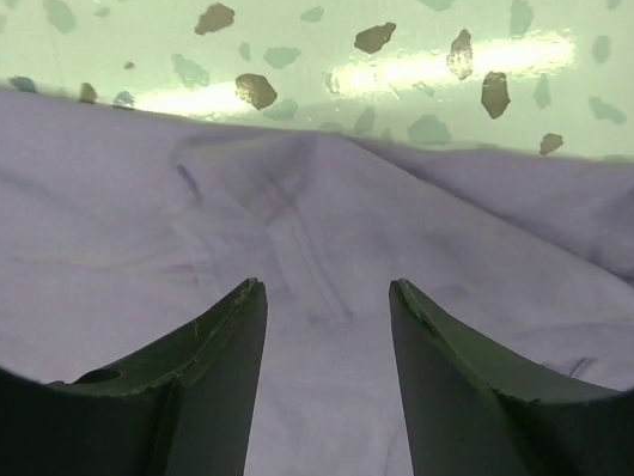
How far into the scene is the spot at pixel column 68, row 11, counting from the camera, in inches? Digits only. 9.2
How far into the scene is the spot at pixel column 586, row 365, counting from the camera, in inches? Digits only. 9.1
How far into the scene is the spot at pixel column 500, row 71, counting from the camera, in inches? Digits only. 8.1
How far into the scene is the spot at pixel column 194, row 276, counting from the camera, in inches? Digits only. 10.2
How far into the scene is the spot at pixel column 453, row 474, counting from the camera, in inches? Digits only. 3.0
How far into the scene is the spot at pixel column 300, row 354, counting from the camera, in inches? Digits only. 10.2
